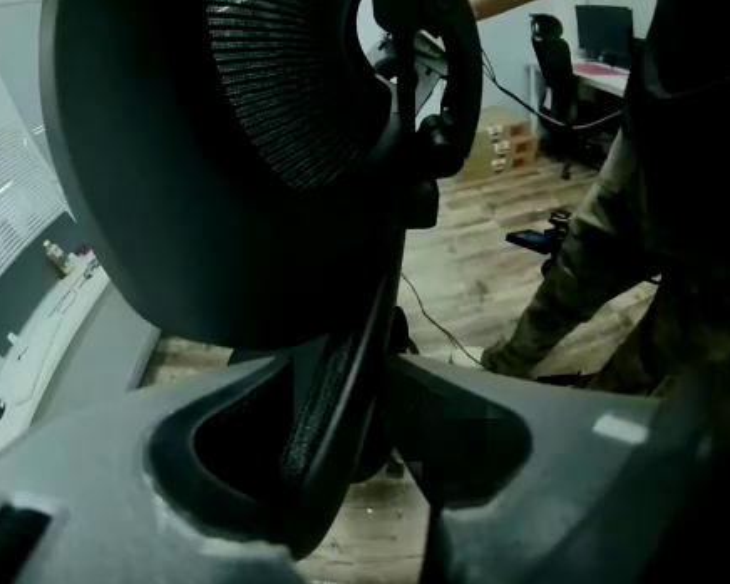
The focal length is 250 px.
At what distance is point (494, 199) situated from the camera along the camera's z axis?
5.115 ft

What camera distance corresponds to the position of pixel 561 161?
1686mm

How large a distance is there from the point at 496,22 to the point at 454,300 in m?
2.195

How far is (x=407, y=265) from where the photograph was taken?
1.392 metres

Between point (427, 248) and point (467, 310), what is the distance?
0.447 meters

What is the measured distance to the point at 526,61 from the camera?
141.4 centimetres

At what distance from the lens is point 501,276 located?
1220 mm

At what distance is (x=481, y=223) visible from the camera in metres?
1.462

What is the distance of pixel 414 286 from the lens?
51.18 inches

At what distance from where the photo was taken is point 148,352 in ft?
4.510

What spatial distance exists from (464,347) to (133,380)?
1854 millimetres

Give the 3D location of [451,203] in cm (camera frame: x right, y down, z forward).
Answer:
(60.3, -58.7, 162.8)

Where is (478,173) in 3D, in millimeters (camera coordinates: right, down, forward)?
(880, -861, 1708)

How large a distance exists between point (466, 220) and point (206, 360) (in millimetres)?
1809

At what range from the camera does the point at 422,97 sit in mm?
282

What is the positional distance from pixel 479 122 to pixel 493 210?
701 mm

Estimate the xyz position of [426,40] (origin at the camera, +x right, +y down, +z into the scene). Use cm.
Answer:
(8.9, -31.1, 22.2)
